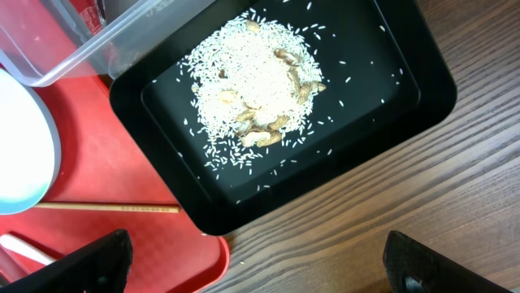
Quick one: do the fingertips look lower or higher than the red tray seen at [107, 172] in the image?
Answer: Lower.
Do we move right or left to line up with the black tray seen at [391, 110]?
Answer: Right.
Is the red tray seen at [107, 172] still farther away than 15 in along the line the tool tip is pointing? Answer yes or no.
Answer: No.
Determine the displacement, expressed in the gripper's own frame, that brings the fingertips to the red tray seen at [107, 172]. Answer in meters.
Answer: 0.181 m left, 0.087 m down, 0.199 m forward.
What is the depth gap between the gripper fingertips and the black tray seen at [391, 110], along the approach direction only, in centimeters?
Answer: ~18.0 cm.
